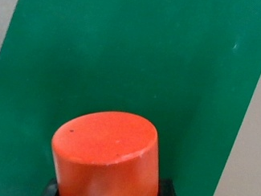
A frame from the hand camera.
The range offset of the spot at (10, 1) beyond the orange cylinder at pixel (104, 162) is 0.108 m.
Measured from the camera, the belt at pixel (176, 42) is 0.176 m away.
From the viewpoint of this photo, the spot at (200, 71) is 0.182 m away.
Relative to the camera, the spot at (189, 187) sits at a depth of 0.194 m.
Straight-line distance, the spot at (10, 1) to the orange cylinder at pixel (104, 162): 0.163 m.
